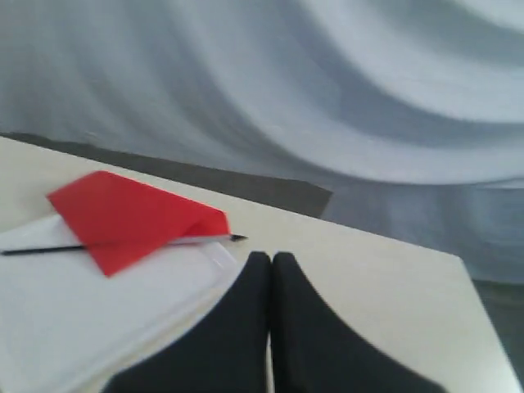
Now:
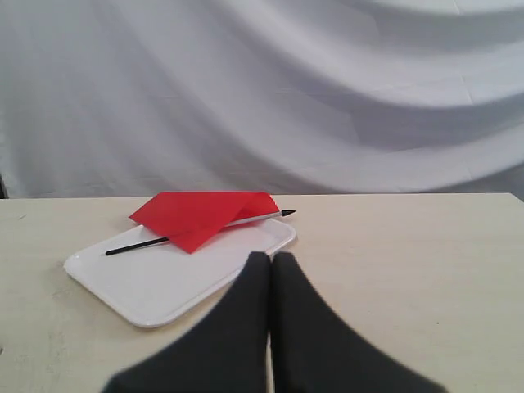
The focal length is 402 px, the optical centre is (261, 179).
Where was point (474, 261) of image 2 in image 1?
hidden
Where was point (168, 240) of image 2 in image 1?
[86, 250]
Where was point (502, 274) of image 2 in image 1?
hidden
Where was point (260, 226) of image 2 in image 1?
[203, 249]
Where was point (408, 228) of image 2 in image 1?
[355, 291]
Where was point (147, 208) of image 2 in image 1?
[73, 190]
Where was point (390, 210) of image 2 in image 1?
[342, 258]
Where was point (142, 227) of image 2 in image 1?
[59, 219]
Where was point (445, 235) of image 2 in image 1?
[387, 312]
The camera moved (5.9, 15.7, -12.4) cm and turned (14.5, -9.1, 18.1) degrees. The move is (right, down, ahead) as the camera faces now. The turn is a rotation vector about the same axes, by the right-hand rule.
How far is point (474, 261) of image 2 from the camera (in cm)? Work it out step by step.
In image 1: hidden, so can't triangulate
Depth by eye: about 53.2 cm
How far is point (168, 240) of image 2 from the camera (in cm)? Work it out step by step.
In image 1: (86, 250)
Lens distortion: small
Corrected for the turn = (86, 250) rotated by (-14.5, 9.1, -18.1) degrees = (192, 399)
Disparity in y = 399 - 240 = 159 px
Pixels from centre = 399 - 179 = 220 px
Depth = (focal length * move down - pixels from centre * move ahead) / disparity = (402 * 15.7 - 220 * (-12.4)) / 159 = (6311.4 - (-2728)) / 159 = 9039.4 / 159 = 56.9 cm
